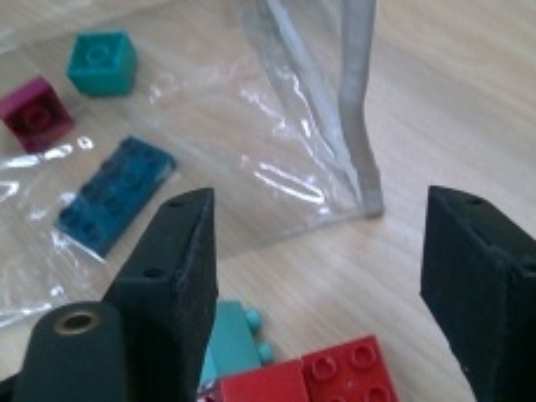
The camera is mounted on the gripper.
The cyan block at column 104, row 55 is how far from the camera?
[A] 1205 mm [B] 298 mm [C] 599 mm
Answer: B
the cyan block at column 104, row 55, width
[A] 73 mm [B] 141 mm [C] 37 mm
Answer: C
